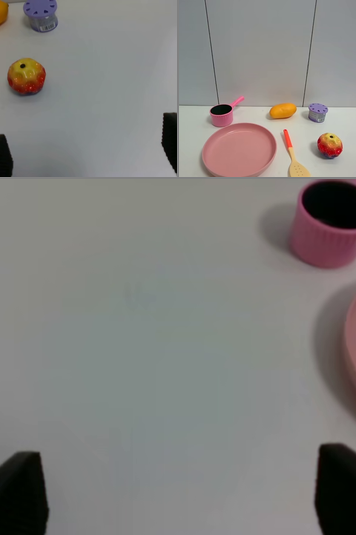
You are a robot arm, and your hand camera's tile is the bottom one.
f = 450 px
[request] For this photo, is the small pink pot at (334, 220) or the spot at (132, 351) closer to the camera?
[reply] The spot at (132, 351) is nearer the lens.
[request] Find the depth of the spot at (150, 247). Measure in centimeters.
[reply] Somewhere near 52.8 cm.
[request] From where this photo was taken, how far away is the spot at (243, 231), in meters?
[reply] 0.561 m, roughly.
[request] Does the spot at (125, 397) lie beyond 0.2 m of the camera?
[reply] Yes.
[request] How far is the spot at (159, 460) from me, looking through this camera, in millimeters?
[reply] The camera is 369 mm from the spot at (159, 460).
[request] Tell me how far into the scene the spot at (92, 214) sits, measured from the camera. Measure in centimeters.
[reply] I'd say 55.4 cm.
